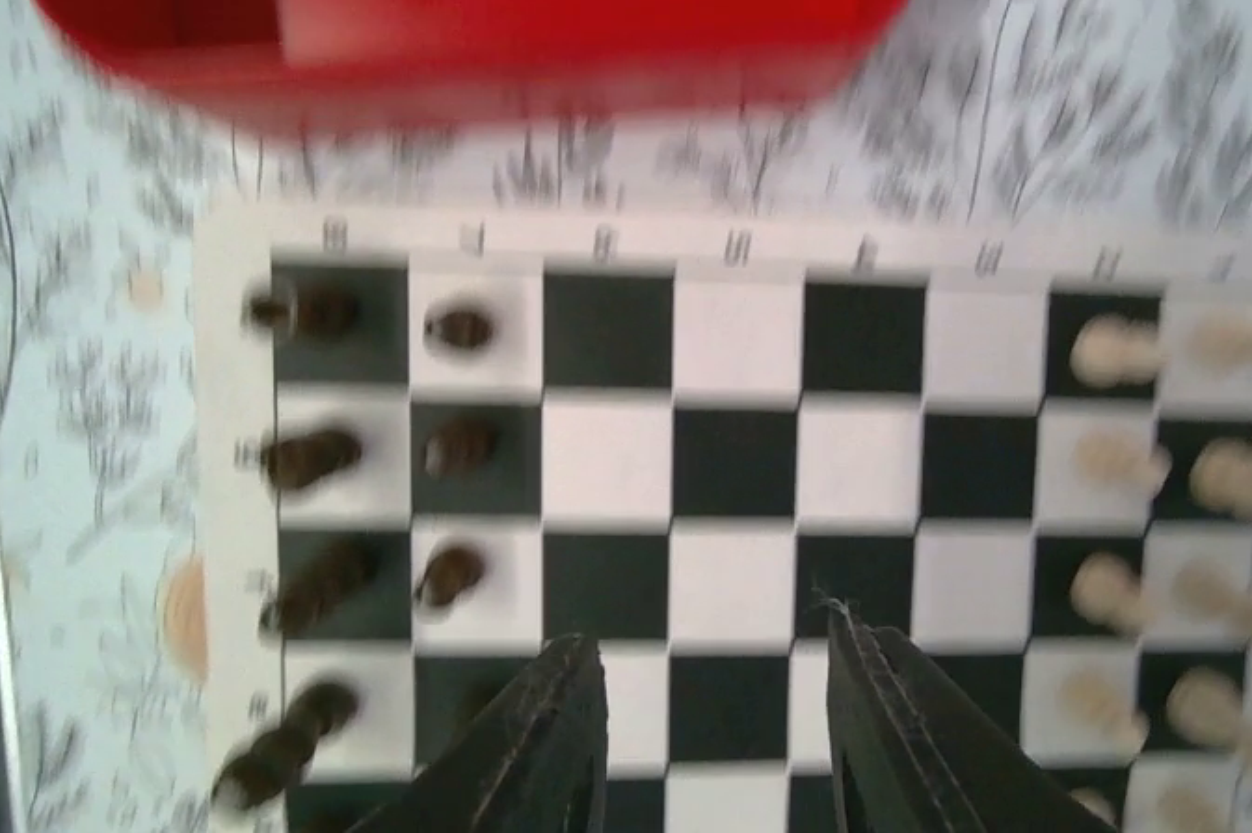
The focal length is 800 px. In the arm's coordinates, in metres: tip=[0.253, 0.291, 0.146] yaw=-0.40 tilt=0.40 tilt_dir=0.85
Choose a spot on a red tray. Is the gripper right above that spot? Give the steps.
Red tray: pixel (536, 62)
Going straight down, the gripper lands at: (677, 481)
Offset right in the image ≈ -0.031 m
Offset up in the image ≈ 0.101 m
Image right, in the arm's axes = (cos(yaw), sin(yaw)) = (cos(-0.40), sin(-0.40)) = (0.921, -0.389)
Image up, in the arm's axes = (-sin(yaw), cos(yaw)) = (0.389, 0.921)
Move = offset right × image right + offset up × image up = -0.031 × (0.921, -0.389) + 0.101 × (0.389, 0.921) = (0.011, 0.105) m
Target = tip + move = (0.253, 0.291) + (0.011, 0.105) = (0.264, 0.396) m
Distance to move = √(0.011² + 0.105²) = 0.106 m
Lined up (within 0.02 m)? 0.106 ≥ 0.02, so no
